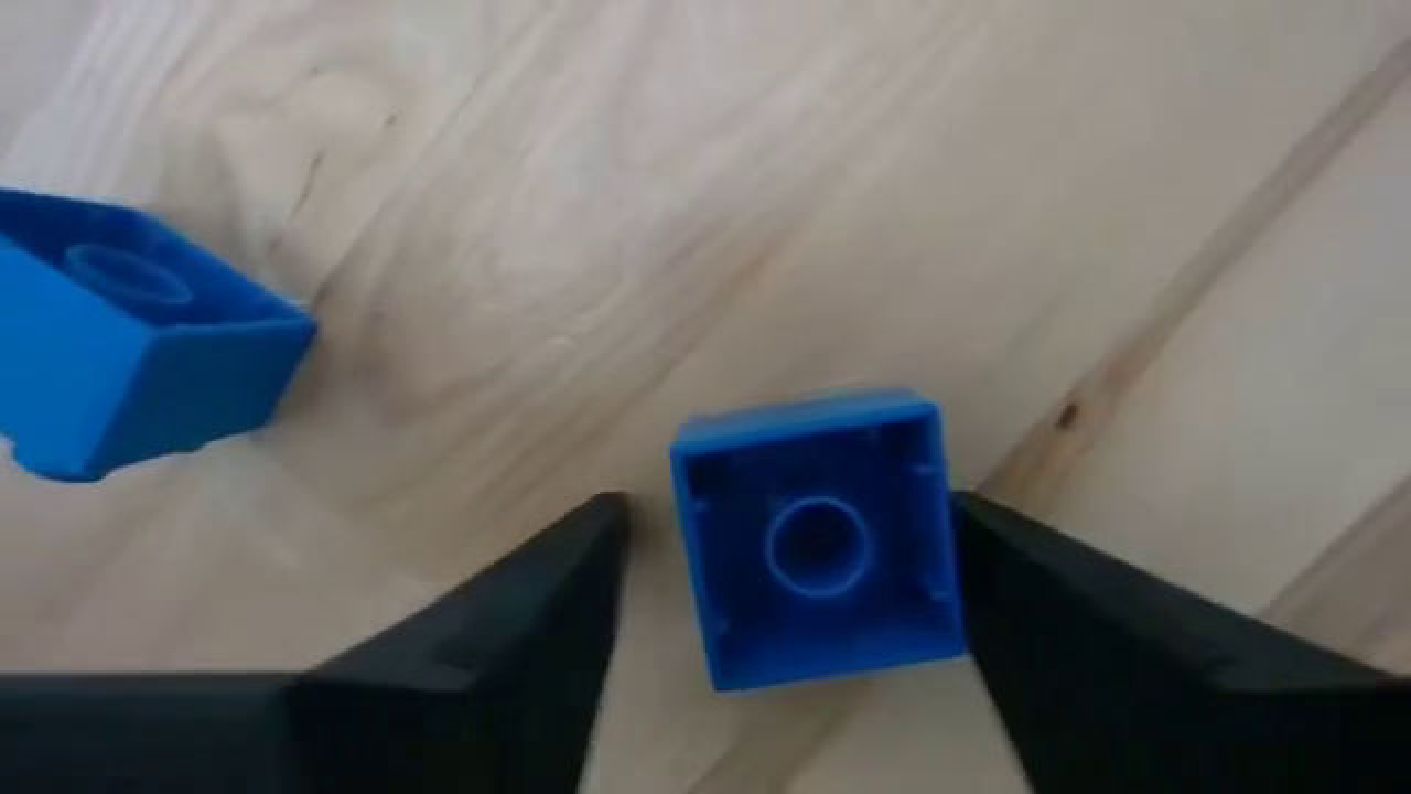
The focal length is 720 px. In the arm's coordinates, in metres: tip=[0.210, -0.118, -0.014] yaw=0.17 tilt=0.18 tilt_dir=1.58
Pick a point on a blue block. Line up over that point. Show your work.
Blue block: at (155, 349)
Spot straight below the gripper: (777, 529)
Error right in the picture ≈ -0.071 m
Error up in the picture ≈ 0.030 m
Picture right, in the arm's axes = (cos(yaw), sin(yaw)) = (cos(0.17), sin(0.17)) = (0.986, 0.169)
Picture up, in the arm's axes = (-sin(yaw), cos(yaw)) = (-0.169, 0.986)
Move = error right · picture right + error up · picture up = -0.071 · (0.986, 0.169) + 0.030 · (-0.169, 0.986) = (-0.075, 0.018) m
New position = tip + move = (0.210, -0.118) + (-0.075, 0.018) = (0.135, -0.100) m
Distance to move = √((-0.075)² + 0.018²) = 0.077 m
Already lined up (within 0.02 m)? 0.077 ≥ 0.02, so no
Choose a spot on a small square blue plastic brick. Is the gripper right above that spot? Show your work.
Small square blue plastic brick: at (810, 477)
Spot straight below the gripper: (777, 529)
Error right in the picture ≈ 0.004 m
Error up in the picture ≈ 0.011 m
Picture right, in the arm's axes = (cos(yaw), sin(yaw)) = (cos(0.17), sin(0.17)) = (0.986, 0.169)
Picture up, in the arm's axes = (-sin(yaw), cos(yaw)) = (-0.169, 0.986)
Move = error right · picture right + error up · picture up = 0.004 · (0.986, 0.169) + 0.011 · (-0.169, 0.986) = (0.002, 0.012) m
New position = tip + move = (0.210, -0.118) + (0.002, 0.012) = (0.212, -0.106) m
Distance to move = √(0.002² + 0.012²) = 0.012 m
Lined up (within 0.02 m)? 0.012 < 0.02, so yes
